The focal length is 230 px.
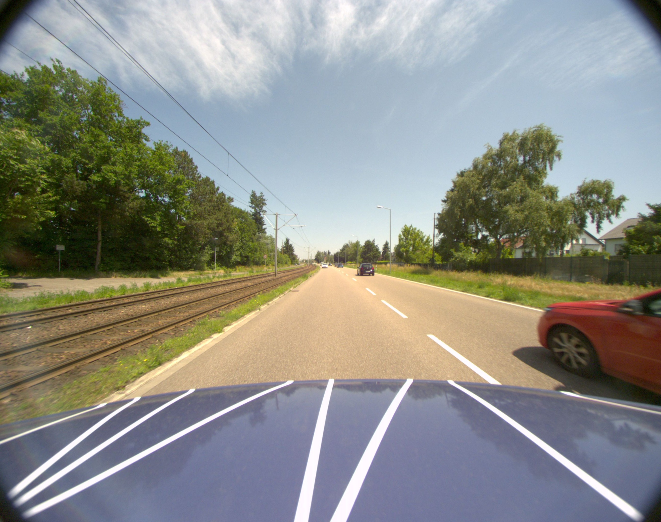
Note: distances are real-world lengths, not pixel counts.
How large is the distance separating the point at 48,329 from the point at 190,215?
72.5ft

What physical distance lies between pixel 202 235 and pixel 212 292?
21821mm

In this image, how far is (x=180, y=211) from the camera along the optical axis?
78.9 feet

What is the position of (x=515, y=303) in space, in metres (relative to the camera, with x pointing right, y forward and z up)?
(6.79, 8.56, -1.46)

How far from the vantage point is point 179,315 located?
7772 millimetres

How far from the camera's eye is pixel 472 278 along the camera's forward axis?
711 inches

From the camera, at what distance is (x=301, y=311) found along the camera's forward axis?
322 inches

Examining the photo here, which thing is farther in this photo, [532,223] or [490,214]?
[490,214]

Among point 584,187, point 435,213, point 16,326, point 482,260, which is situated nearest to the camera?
point 16,326

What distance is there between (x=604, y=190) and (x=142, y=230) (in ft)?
150

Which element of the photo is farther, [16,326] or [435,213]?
[435,213]

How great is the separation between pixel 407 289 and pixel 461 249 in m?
27.4

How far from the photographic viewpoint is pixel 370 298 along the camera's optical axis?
10797 mm

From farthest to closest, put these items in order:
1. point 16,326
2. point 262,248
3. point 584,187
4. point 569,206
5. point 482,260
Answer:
point 262,248 → point 482,260 → point 584,187 → point 569,206 → point 16,326

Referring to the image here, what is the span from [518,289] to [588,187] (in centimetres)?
1746

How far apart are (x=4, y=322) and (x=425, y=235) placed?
5732cm

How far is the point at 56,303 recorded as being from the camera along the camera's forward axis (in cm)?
829

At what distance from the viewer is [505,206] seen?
2276 centimetres

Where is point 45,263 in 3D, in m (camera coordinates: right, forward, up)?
(-25.88, 20.98, -0.01)

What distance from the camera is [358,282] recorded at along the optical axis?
19.4m

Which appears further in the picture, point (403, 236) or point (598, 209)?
point (403, 236)

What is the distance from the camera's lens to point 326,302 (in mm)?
9736

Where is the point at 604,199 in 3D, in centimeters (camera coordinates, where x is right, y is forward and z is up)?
(2347, 1995, 550)
